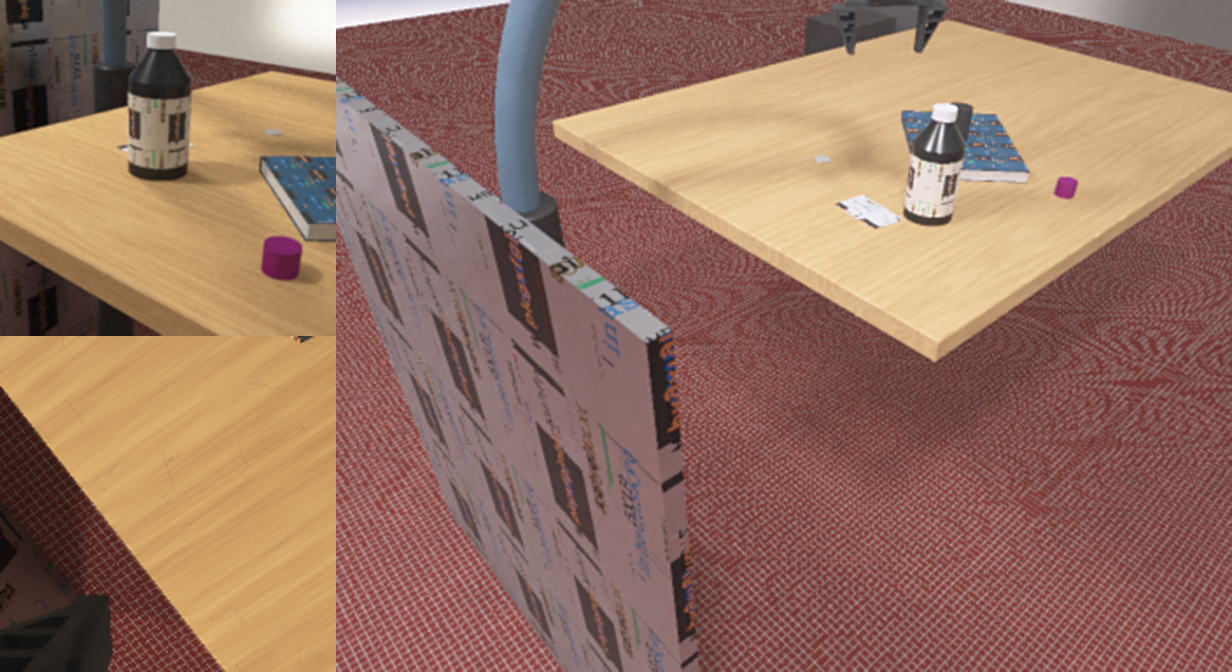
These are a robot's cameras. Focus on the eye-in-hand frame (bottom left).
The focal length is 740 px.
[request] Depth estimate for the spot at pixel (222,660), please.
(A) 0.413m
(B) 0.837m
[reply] (A)
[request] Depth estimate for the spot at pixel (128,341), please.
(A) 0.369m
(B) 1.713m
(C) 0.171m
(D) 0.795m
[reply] (A)
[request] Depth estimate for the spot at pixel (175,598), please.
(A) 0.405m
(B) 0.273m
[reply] (A)
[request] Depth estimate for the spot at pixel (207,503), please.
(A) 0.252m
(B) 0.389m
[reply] (B)
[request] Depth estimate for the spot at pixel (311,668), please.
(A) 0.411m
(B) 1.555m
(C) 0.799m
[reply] (A)
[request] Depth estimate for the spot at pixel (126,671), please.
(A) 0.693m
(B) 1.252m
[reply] (B)
